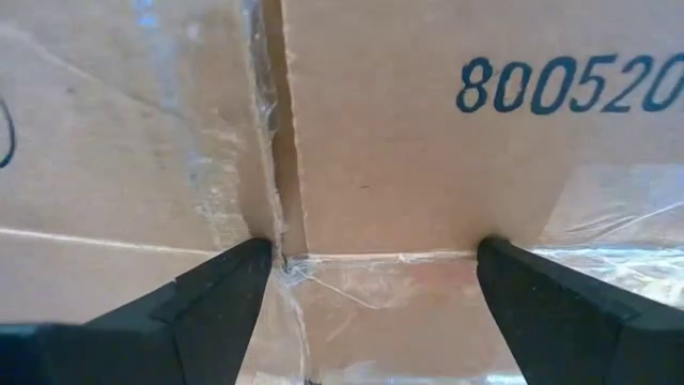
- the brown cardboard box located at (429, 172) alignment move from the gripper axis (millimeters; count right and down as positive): 13, -28
